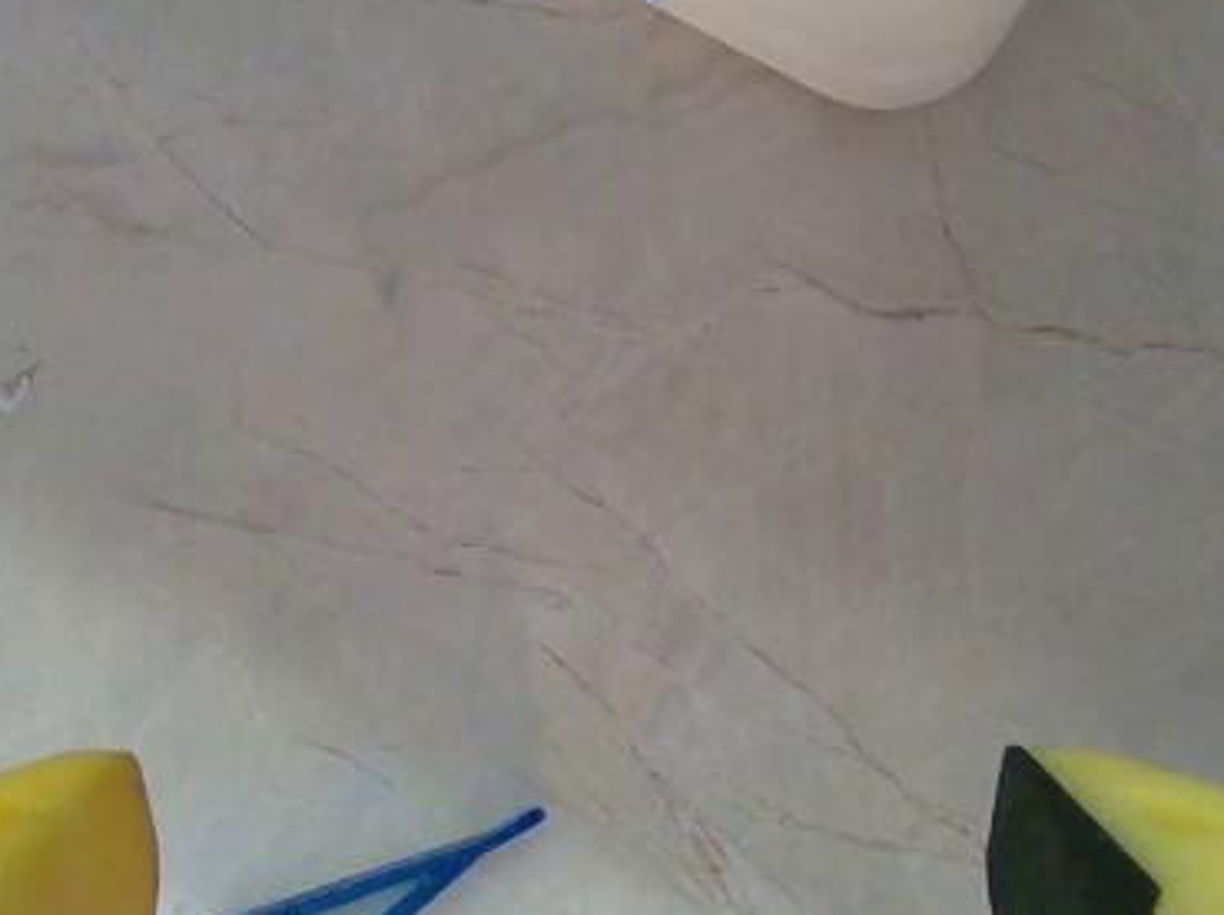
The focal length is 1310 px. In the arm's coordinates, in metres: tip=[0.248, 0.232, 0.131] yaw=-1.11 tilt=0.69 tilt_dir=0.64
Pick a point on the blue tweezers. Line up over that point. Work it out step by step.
Blue tweezers: pixel (429, 870)
Where the gripper would land: (681, 706)
Gap right in the picture: about -0.042 m
Gap up in the picture: about -0.026 m
Picture right, in the arm's axes = (cos(yaw), sin(yaw)) = (cos(-1.11), sin(-1.11)) = (0.445, -0.896)
Picture up, in the arm's axes = (-sin(yaw), cos(yaw)) = (0.896, 0.445)
Move = gap right * picture right + gap up * picture up = -0.042 * (0.445, -0.896) + (-0.026) * (0.896, 0.445) = (-0.042, 0.026) m
New position = tip + move = (0.248, 0.232) + (-0.042, 0.026) = (0.206, 0.258) m
Distance to move = sqrt((-0.042)^2 + 0.026^2) = 0.049 m
Lined up already (within 0.02 m)? 0.049 >= 0.02, so no
